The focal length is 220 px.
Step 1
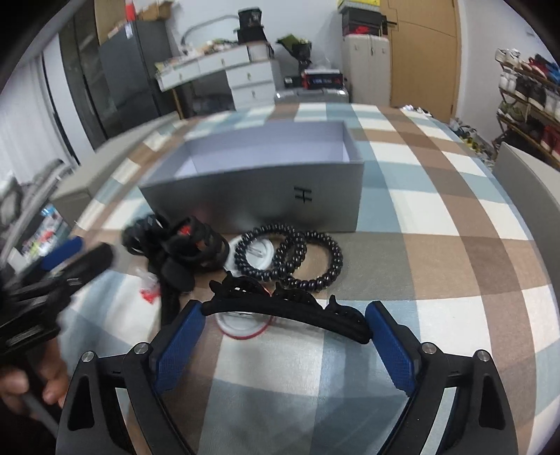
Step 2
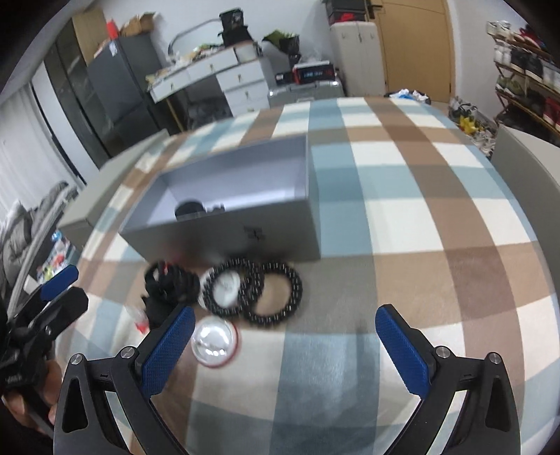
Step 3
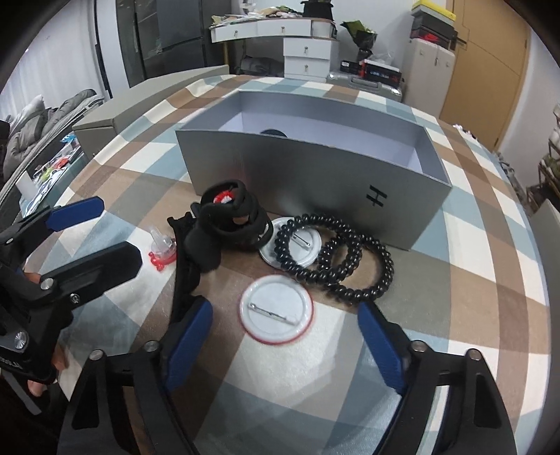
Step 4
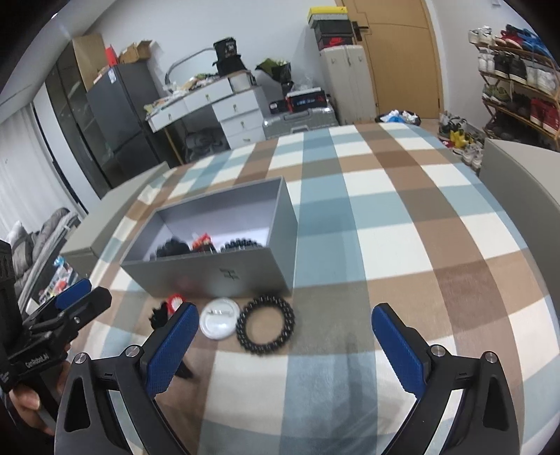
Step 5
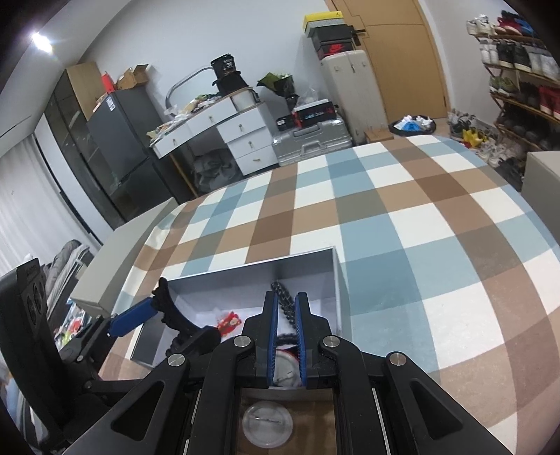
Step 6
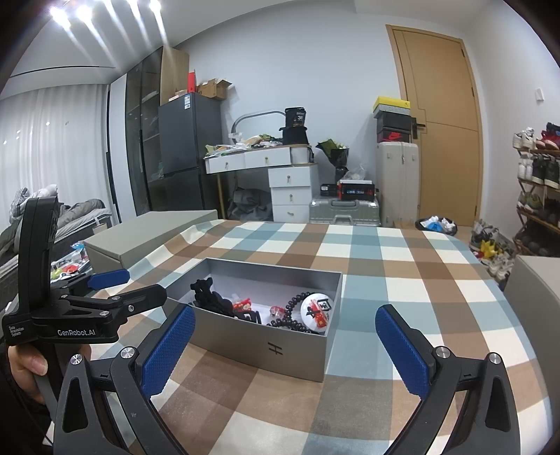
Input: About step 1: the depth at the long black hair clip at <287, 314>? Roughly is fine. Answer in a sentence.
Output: The camera sees the long black hair clip at <287, 314> at a depth of 108 millimetres.
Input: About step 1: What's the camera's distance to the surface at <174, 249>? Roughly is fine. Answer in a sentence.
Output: From the lens, the surface at <174, 249> is about 136 millimetres away.
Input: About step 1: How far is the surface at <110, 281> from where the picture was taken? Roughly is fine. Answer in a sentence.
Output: The distance from the camera to the surface at <110, 281> is 169 millimetres.
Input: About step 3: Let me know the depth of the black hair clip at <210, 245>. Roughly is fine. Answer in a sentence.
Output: The z-distance from the camera to the black hair clip at <210, 245> is 122 millimetres.
